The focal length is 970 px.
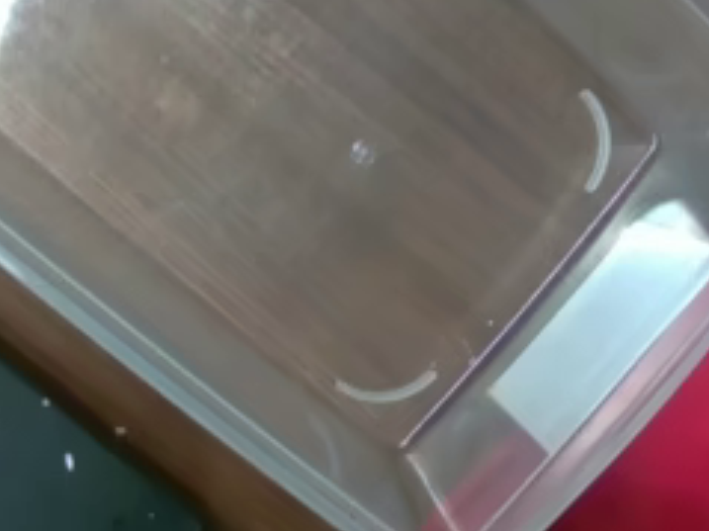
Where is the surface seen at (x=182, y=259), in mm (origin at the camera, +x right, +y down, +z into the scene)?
(-63, -2, 352)

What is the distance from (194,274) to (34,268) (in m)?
0.103

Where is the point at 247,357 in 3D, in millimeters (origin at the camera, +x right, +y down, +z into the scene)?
(-40, 34, 358)

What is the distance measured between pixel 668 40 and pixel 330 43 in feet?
0.389

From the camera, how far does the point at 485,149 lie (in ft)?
1.186

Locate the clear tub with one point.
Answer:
[295,108]

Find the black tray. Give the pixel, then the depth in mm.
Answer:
[87, 520], 355 mm

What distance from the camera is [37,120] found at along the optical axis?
0.341 meters

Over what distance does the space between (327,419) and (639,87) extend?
0.168 m

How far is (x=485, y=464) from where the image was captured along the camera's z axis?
0.309m

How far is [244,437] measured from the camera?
0.264 meters

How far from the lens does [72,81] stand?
1.120ft

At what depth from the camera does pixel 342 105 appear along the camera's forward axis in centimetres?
35.4

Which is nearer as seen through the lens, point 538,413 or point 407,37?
point 538,413

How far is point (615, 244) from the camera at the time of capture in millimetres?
350

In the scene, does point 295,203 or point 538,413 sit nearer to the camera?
point 538,413

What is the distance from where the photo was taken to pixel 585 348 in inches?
12.34

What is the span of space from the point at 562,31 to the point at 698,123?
62mm
